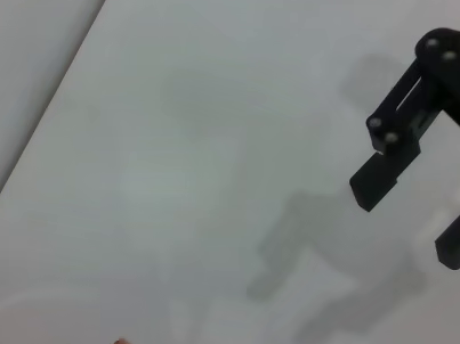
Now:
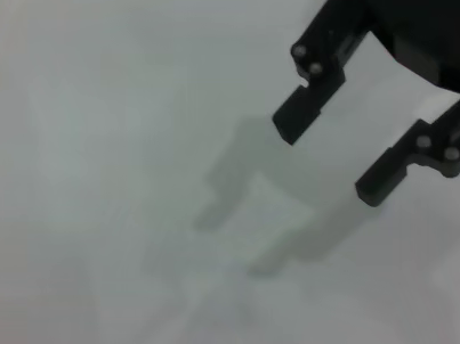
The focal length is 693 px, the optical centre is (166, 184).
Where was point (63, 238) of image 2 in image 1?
[143, 253]
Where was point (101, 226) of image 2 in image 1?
[177, 245]
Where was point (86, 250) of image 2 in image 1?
[163, 265]
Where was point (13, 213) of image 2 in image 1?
[99, 228]
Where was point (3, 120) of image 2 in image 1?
[95, 147]
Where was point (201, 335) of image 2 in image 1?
out of view
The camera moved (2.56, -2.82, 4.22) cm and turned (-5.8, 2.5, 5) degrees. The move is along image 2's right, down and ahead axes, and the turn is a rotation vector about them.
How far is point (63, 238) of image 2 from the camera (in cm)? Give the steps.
In image 1: (143, 253)
Lens distortion: small
Corrected for the turn = (143, 253) rotated by (5.8, -2.5, -5) degrees = (116, 186)
Shift in x = 116 - 63 = 53 px
Pixels from centre = 116 - 166 = -50 px
Depth = (focal length * move right - pixels from centre * move ahead) / shift = (693 * 2.56 - (-50) * 4.22) / 53 = (1774.08 - (-211)) / 53 = 1985.08 / 53 = 37.5 cm
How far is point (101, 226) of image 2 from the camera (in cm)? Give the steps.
In image 1: (177, 245)
Lens distortion: small
Corrected for the turn = (177, 245) rotated by (5.8, -2.5, -5) degrees = (149, 175)
Shift in y = 175 - 226 = -51 px
Pixels from centre = 175 - 184 = -9 px
Depth = (focal length * move down - pixels from centre * move ahead) / shift = (693 * (-2.82) - (-9) * 4.22) / (-51) = (-1954.26 - (-37.98)) / (-51) = -1916.28 / (-51) = 37.6 cm
